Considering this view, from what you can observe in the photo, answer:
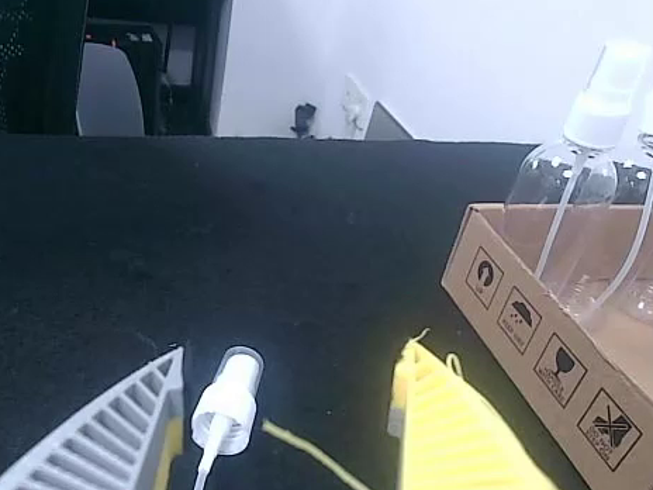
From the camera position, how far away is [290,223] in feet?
1.304

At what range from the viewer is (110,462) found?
8.4 centimetres

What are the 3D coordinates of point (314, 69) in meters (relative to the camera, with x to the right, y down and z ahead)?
(-0.038, -0.538, 1.990)

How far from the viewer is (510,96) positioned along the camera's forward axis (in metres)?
1.138

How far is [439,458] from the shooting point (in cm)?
10.3

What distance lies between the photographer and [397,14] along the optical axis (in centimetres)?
153.2

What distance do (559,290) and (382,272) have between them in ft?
0.314

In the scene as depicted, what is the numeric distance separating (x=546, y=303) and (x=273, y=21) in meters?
1.767

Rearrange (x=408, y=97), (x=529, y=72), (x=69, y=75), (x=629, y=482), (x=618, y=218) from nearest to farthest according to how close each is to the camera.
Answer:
(x=629, y=482)
(x=618, y=218)
(x=69, y=75)
(x=529, y=72)
(x=408, y=97)

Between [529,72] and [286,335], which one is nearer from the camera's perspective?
[286,335]

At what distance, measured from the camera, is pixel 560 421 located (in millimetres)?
283

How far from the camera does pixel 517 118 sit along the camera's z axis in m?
1.120

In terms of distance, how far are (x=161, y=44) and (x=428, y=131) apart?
97.0cm

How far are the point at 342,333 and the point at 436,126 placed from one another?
1.095 metres

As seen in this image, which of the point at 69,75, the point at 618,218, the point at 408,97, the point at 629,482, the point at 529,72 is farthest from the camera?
the point at 408,97

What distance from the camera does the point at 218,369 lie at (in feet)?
0.922

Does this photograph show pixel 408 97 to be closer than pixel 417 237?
No

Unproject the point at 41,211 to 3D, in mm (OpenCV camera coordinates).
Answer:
(-164, -19, 355)

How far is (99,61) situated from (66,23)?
0.258 meters

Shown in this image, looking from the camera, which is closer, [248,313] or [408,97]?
[248,313]

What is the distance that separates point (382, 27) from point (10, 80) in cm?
121.5

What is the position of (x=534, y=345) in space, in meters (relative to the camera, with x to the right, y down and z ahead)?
(0.093, 0.046, 0.300)

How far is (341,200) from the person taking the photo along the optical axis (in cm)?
43.0
